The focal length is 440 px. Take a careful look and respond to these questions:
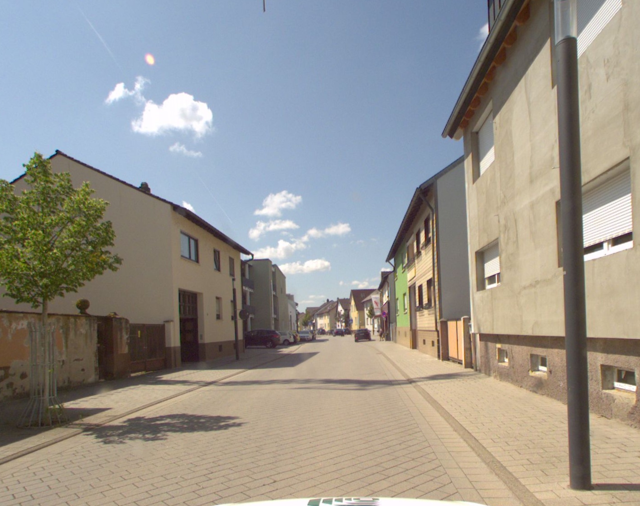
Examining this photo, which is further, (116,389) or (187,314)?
(187,314)

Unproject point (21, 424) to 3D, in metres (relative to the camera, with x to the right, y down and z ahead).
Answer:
(-5.20, 2.94, 7.47)

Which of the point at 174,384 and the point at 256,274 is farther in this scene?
the point at 256,274

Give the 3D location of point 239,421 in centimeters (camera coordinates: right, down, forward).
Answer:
(-133, 273, 694)

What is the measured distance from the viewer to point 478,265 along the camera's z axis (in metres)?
12.1

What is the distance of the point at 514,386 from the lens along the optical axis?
897 centimetres

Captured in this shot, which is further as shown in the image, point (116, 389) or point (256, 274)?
point (256, 274)

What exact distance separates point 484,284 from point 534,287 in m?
3.88

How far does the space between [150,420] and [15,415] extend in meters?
3.17

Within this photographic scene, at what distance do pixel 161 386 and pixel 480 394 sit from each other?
879cm

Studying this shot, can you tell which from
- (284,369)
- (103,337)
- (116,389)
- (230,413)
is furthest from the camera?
(284,369)

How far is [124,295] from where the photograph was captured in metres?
20.3

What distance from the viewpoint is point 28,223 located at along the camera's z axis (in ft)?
25.9

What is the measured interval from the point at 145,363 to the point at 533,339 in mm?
14805

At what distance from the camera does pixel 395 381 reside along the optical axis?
11.6 m

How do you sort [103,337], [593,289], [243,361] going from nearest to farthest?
[593,289], [103,337], [243,361]

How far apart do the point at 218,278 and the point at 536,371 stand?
20.8 m

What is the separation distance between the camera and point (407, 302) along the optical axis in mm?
29180

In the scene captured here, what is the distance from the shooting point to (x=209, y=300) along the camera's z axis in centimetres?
2463

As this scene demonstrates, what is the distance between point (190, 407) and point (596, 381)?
24.0 feet

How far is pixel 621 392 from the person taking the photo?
561 centimetres

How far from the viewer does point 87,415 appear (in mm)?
8196

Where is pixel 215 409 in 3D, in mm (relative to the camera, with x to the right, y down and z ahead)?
(-2031, 3008, 8266)
